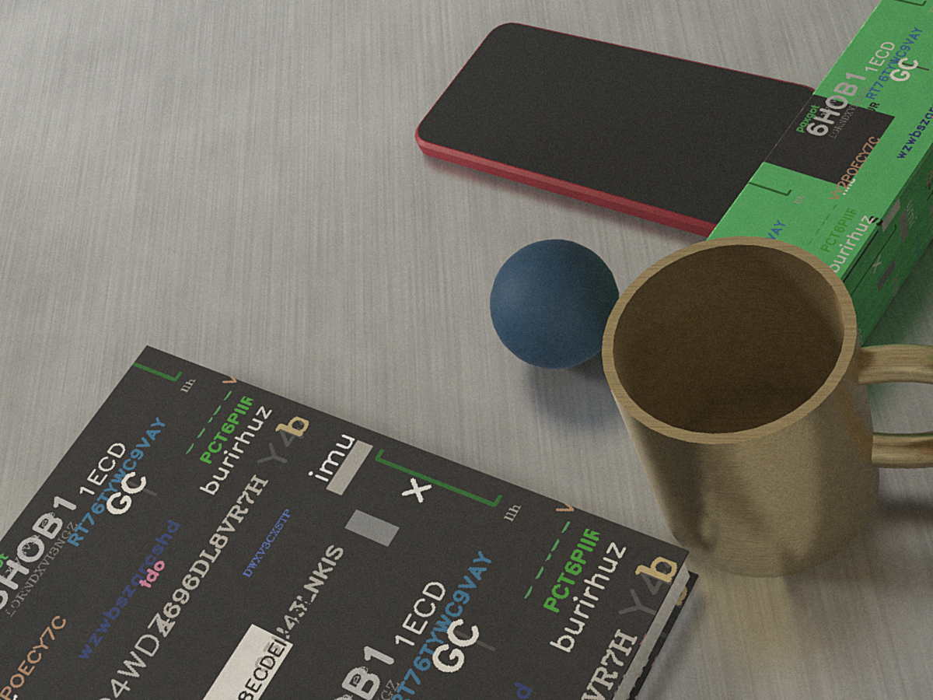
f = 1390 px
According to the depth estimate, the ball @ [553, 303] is 43.8 cm from the camera.
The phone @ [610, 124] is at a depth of 51.8 cm.
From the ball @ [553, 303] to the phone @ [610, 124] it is 10.9 cm.
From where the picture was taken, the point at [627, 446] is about 44.5 cm away.
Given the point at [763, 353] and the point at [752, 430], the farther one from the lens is the point at [763, 353].
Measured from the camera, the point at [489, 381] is 47.7 cm away.
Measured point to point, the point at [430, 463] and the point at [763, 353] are 10.9 cm apart.
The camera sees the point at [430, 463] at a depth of 44.4 cm.
